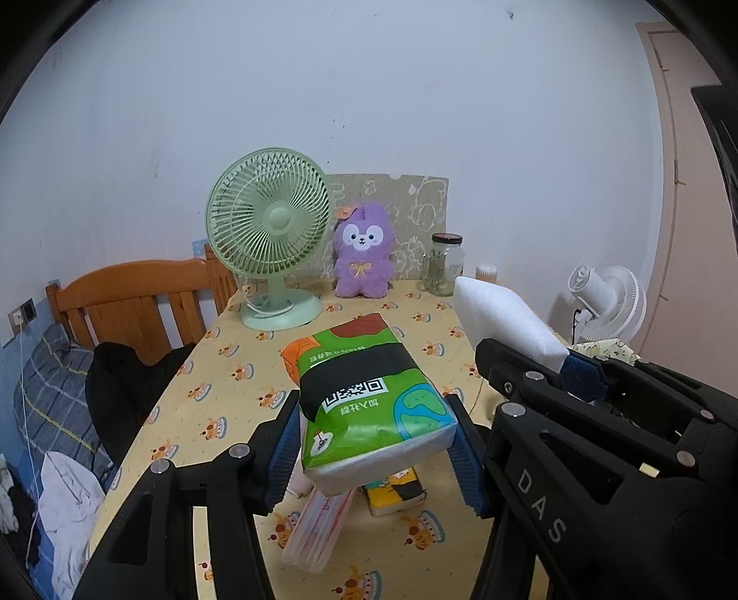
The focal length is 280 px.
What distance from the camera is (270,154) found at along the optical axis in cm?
35.7

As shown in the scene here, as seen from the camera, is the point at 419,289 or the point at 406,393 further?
the point at 419,289

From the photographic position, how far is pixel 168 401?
326 millimetres

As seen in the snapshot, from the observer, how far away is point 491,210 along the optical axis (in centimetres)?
69.2

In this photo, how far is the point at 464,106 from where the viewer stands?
55.3 cm

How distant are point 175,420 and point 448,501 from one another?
1.127 feet

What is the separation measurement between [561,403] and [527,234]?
2.717ft

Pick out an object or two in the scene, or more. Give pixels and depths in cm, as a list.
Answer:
- small yellow-black pack (396,496): 20.9 cm
- green tissue pack (369,406): 9.1 cm

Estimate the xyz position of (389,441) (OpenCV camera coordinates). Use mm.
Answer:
(5, 37, 82)

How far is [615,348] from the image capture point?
0.922 ft

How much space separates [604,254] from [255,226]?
3.667ft

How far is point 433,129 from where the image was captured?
583 millimetres

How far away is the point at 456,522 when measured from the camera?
0.20 m

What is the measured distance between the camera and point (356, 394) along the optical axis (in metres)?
0.10

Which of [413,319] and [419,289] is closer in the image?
[413,319]

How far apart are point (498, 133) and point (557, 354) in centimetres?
76.7

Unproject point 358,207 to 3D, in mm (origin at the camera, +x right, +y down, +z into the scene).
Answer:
(-33, -276, 644)

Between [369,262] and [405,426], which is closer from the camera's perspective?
[405,426]
